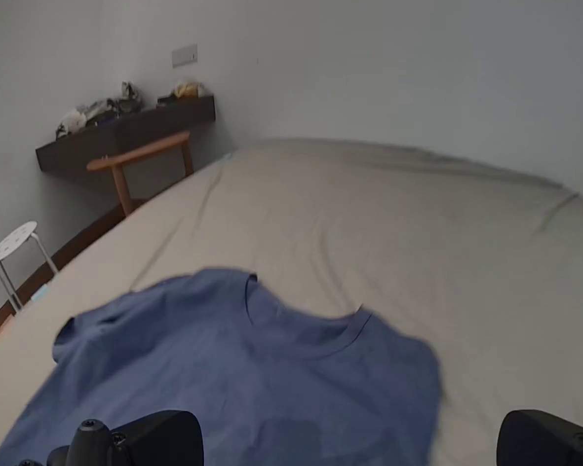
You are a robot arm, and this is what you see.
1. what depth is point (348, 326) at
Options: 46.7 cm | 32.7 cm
32.7 cm
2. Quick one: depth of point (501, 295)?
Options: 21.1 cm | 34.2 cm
34.2 cm
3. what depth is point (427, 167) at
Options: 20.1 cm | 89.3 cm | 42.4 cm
89.3 cm
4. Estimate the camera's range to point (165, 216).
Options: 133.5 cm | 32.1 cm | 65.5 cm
65.5 cm
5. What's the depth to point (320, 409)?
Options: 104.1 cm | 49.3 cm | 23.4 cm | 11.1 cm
23.4 cm
